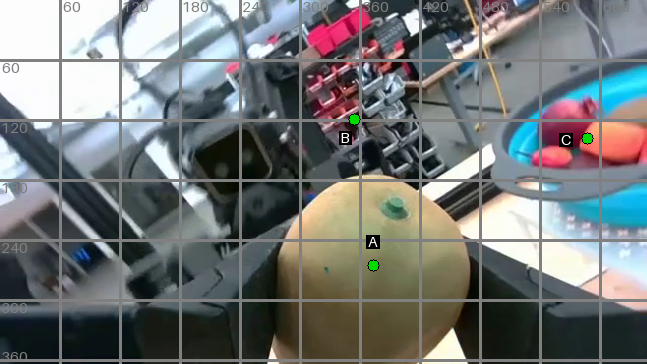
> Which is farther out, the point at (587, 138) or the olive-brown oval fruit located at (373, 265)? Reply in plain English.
In terms of distance to the camera, between the point at (587, 138) and the olive-brown oval fruit located at (373, 265) the larger belongs to the point at (587, 138).
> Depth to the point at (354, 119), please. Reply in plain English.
From where the picture was taken, the point at (354, 119) is about 7.1 feet away.
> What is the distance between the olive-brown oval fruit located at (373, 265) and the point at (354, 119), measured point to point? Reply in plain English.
The distance from the olive-brown oval fruit located at (373, 265) to the point at (354, 119) is 7.1 feet.
